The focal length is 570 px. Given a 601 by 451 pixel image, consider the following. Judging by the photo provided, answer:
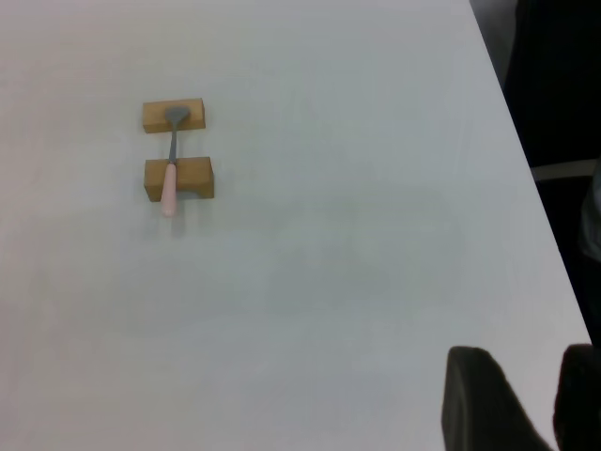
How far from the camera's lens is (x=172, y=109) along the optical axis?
59.5 cm

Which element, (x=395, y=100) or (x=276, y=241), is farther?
(x=395, y=100)

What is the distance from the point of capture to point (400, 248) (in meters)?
0.533

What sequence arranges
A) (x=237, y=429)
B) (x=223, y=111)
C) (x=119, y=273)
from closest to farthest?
(x=237, y=429) < (x=119, y=273) < (x=223, y=111)

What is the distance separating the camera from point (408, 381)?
1.547 ft

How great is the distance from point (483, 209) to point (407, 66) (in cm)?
19.8

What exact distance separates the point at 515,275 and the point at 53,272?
41.4 centimetres

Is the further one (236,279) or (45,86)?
(45,86)

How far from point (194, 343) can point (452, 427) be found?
0.389 m

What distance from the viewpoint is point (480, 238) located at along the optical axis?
0.540 m

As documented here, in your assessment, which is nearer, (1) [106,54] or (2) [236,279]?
(2) [236,279]

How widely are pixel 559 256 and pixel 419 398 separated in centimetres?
19.5

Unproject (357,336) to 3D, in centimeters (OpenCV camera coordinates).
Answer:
(5.3, 9.1, 48.9)

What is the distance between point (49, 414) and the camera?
450mm

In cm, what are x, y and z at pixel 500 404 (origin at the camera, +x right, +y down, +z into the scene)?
(3.5, 3.0, 9.8)

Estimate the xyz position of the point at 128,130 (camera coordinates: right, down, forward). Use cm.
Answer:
(-17.3, -10.4, 59.4)

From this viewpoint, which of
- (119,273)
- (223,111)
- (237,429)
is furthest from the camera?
(223,111)

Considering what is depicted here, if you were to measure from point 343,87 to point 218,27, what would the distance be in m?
0.169

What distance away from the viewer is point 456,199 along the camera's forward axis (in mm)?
562

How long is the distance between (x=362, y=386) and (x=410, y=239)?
14.9cm

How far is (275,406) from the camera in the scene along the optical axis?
0.459 metres

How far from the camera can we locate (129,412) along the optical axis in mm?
453

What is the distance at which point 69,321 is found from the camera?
0.488 meters
